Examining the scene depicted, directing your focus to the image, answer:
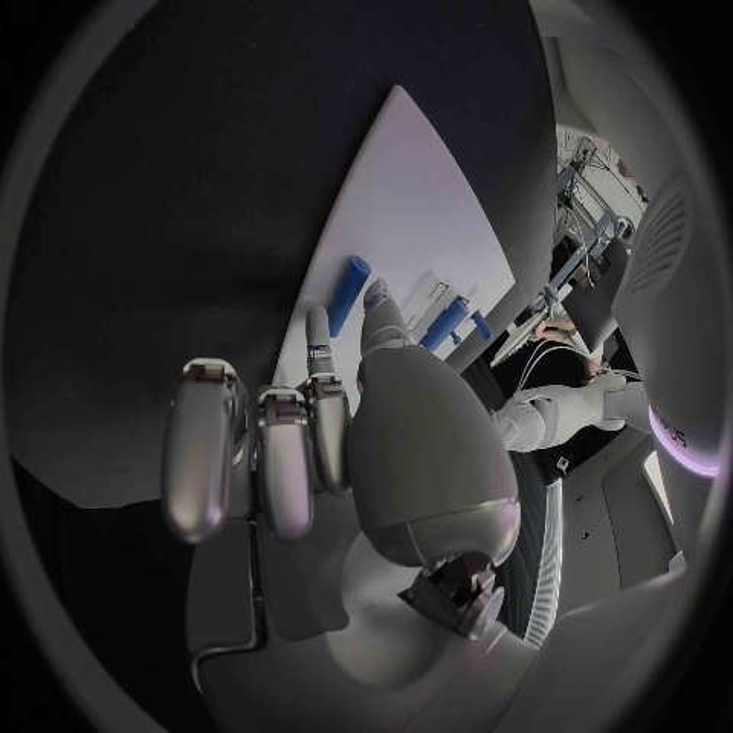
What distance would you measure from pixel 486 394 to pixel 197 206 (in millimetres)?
2297

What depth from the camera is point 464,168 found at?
109 millimetres

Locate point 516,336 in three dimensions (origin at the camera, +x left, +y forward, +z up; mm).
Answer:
(-1248, 1360, 187)

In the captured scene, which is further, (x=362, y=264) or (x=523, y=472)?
(x=523, y=472)

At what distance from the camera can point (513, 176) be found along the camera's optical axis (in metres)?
0.131

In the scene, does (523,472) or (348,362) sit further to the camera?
(523,472)

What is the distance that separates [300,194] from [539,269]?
21.90 inches

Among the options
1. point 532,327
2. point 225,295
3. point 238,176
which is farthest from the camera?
point 532,327

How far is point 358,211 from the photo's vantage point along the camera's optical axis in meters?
0.102

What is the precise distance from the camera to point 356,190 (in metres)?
0.092

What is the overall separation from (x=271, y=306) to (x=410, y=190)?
0.106m

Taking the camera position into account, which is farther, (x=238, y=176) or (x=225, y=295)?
(x=225, y=295)

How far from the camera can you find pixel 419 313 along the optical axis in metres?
0.201

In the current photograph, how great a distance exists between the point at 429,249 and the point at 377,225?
6.1cm

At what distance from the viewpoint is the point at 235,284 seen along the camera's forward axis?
101 mm

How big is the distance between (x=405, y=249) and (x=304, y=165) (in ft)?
0.293

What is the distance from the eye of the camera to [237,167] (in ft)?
0.203

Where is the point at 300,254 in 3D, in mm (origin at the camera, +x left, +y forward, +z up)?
(35, 109, 52)

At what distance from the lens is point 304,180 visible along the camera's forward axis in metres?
0.081

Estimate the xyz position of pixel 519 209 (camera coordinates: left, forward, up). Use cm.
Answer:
(-18.8, 17.2, 14.8)

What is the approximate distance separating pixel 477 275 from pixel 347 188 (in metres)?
0.209

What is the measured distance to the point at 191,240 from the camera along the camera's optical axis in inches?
2.80

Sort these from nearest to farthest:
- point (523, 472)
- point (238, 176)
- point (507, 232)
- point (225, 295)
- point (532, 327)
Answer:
point (238, 176) < point (225, 295) < point (507, 232) < point (532, 327) < point (523, 472)
